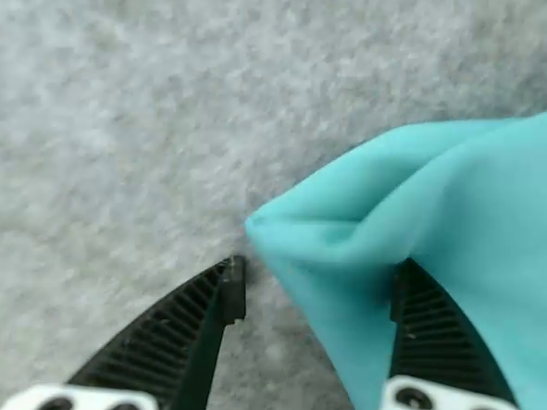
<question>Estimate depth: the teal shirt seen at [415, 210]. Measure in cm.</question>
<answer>Estimated at 10.4 centimeters.</answer>
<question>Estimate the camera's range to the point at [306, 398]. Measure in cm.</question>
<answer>Roughly 14.2 centimeters.</answer>
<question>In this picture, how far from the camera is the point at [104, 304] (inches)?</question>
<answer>Roughly 4.9 inches from the viewpoint.</answer>
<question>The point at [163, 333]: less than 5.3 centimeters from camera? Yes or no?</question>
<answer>no</answer>
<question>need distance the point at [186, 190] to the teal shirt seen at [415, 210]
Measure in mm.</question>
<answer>Around 58 millimeters.</answer>
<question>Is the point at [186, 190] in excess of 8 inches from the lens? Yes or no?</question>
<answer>no</answer>
